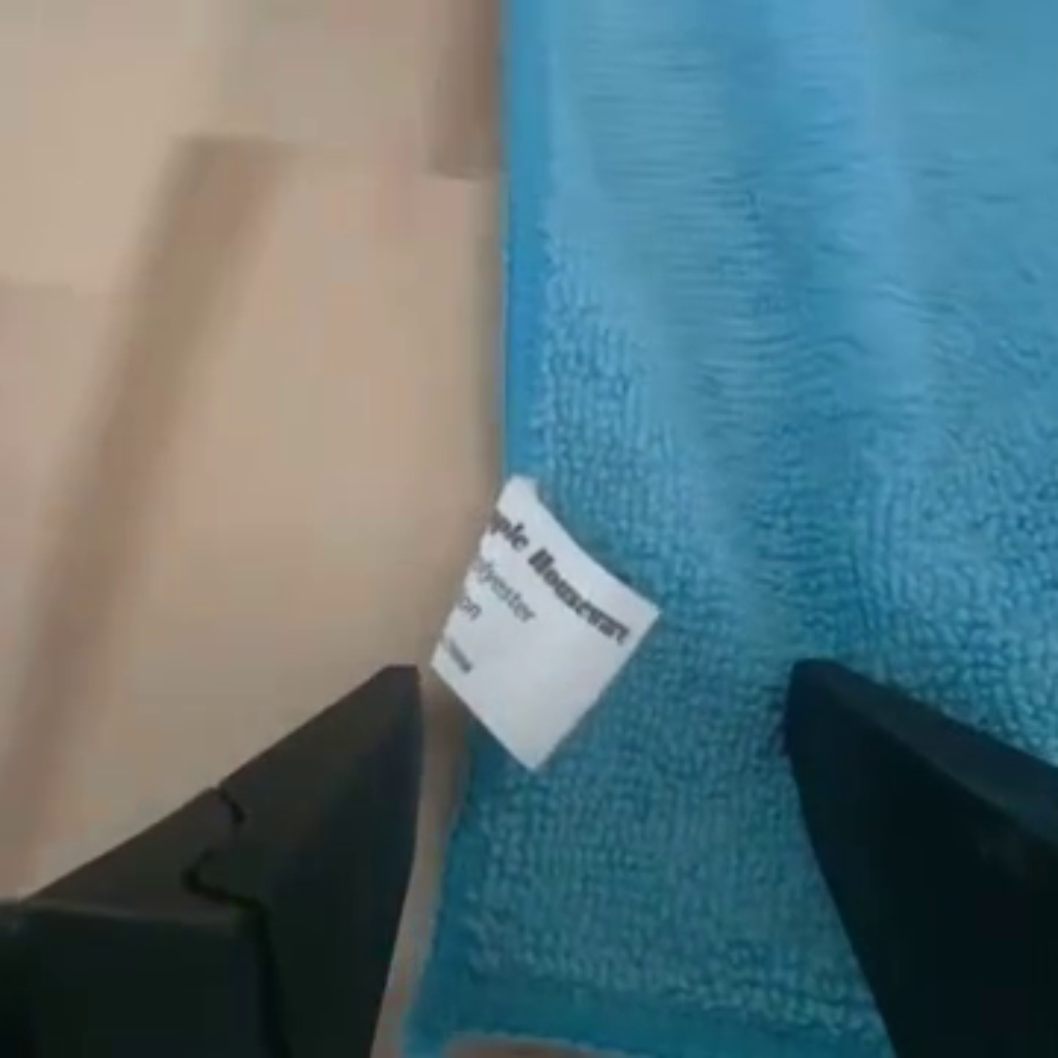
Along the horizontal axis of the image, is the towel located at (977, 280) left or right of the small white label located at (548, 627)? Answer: Right
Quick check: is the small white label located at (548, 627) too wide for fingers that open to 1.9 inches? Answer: No
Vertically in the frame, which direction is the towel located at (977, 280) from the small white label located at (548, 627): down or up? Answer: Up
